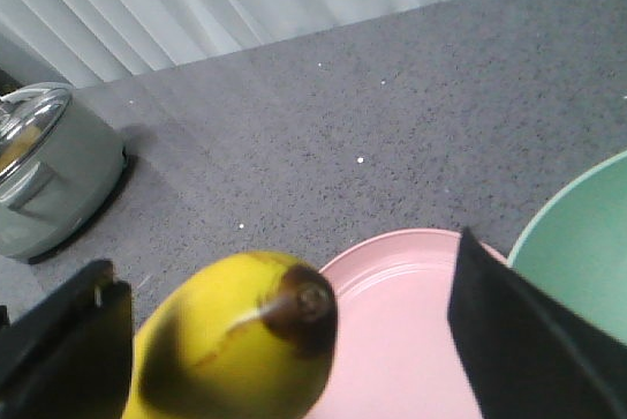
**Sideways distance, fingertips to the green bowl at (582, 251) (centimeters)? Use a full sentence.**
To be in line with the green bowl, the fingertips should slide 15.5 cm to the right.

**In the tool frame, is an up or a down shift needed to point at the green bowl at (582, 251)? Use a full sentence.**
To aim directly at the green bowl at (582, 251), the end effector must shift, in its own frame, down.

